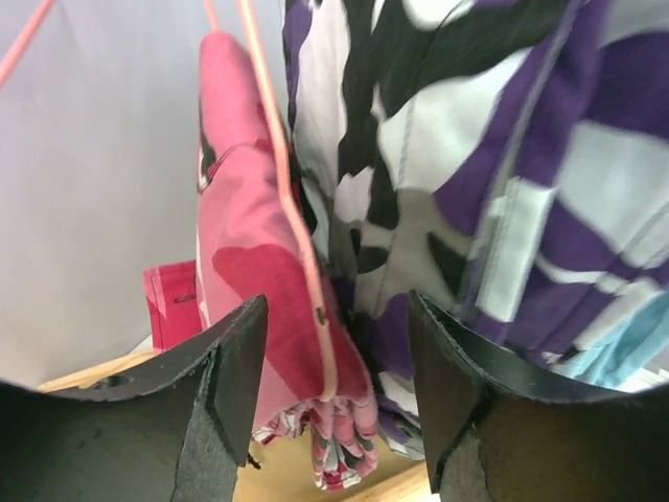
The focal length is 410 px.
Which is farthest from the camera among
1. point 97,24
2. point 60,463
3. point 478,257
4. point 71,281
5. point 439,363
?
point 71,281

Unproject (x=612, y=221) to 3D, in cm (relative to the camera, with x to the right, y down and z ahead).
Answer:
(7.9, -0.9, 11.8)

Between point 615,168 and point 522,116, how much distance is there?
0.114ft

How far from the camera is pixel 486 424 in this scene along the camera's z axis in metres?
0.069

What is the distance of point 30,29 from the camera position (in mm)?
300

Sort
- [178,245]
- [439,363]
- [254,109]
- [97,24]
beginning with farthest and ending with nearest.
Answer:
1. [178,245]
2. [97,24]
3. [254,109]
4. [439,363]

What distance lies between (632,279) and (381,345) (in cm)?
9.4

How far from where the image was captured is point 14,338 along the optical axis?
381 mm

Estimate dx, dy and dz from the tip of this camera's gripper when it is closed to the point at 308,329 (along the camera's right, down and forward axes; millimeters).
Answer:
(-11, 12, 14)

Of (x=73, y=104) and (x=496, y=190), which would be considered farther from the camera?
(x=73, y=104)

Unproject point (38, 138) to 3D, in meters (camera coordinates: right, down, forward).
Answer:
(-0.248, -0.093, 0.332)

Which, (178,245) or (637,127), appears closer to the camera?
(637,127)

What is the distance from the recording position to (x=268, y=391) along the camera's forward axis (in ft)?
0.535

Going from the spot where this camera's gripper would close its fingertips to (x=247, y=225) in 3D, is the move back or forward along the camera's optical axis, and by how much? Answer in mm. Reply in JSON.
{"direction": "forward", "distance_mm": 33}

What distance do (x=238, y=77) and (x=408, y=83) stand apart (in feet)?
0.487

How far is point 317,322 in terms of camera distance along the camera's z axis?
6.42 inches

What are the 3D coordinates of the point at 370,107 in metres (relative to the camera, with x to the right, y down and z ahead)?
(0.010, -0.049, 0.139)

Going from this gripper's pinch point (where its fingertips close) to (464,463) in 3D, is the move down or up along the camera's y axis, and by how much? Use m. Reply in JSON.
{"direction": "down", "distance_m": 0.024}

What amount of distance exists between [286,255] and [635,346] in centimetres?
28.4

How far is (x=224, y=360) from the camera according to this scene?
0.096 metres

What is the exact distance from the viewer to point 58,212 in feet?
1.211

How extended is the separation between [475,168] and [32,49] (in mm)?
357

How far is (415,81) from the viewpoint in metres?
0.113

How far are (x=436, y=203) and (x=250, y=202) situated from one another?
0.096 metres

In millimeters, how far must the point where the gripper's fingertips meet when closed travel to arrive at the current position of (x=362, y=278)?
26

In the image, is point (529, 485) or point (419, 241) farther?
point (419, 241)

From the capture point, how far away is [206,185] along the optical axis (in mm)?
218
